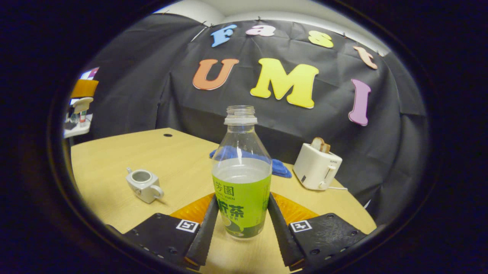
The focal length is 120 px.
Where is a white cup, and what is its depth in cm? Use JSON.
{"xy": [146, 181], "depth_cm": 16.9}
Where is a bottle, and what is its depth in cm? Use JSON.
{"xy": [241, 159], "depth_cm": 10.3}
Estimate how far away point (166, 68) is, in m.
0.797
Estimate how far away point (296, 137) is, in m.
0.596
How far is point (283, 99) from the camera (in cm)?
60.9
